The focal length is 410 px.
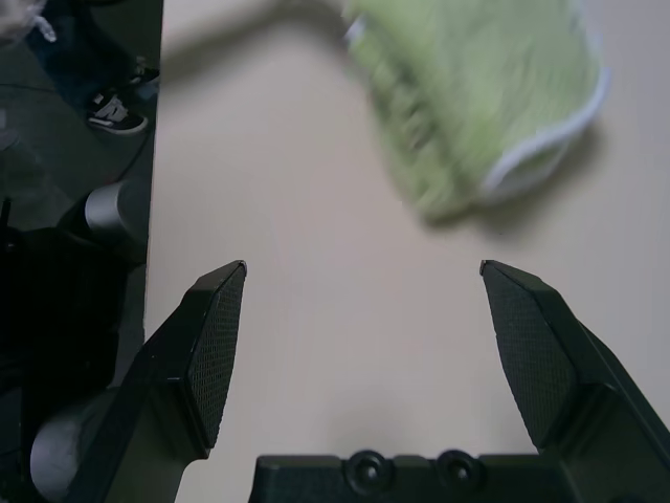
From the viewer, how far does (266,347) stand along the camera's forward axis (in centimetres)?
22.9

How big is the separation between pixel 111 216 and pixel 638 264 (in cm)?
43.1

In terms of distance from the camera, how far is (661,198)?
8.38 inches

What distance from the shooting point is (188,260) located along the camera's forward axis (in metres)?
0.262

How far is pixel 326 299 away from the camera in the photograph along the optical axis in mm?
234

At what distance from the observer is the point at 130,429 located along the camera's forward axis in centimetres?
7.0

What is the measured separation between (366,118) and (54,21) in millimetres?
1127

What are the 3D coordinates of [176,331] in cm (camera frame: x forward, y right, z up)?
(9.1, -3.4, -1.8)

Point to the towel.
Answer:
(471, 94)

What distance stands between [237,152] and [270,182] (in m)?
0.041

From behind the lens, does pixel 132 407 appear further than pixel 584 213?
No

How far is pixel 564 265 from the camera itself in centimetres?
21.4

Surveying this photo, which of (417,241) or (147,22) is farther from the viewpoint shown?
(147,22)

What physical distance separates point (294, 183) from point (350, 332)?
108 mm

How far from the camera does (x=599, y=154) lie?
0.758 ft

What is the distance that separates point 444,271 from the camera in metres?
0.230

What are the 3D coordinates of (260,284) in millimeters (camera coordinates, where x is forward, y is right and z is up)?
(247, -41, -20)

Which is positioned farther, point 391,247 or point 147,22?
point 147,22
